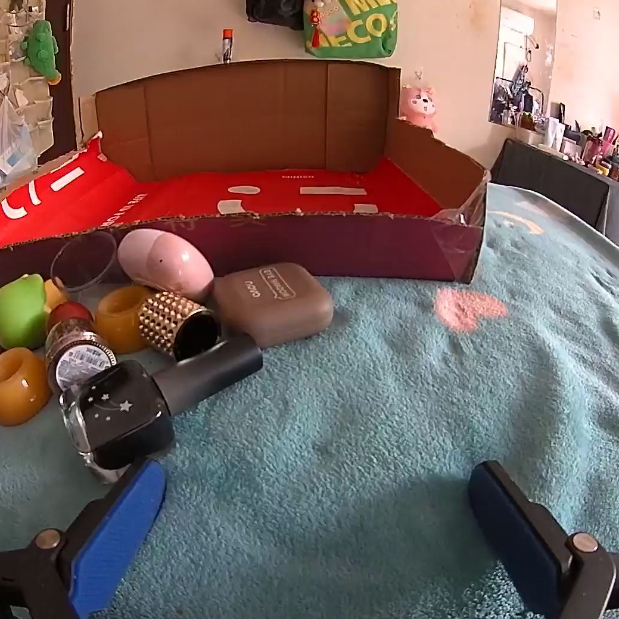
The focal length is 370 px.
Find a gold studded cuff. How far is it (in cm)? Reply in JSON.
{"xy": [179, 322], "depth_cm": 13.1}
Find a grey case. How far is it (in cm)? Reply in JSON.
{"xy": [277, 304], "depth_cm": 15.1}
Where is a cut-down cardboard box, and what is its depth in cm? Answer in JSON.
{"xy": [257, 244], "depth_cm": 17.7}
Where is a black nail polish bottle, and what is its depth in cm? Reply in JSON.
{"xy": [126, 417], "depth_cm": 9.9}
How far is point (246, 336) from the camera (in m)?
0.140
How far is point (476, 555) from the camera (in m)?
0.088
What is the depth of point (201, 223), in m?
0.163
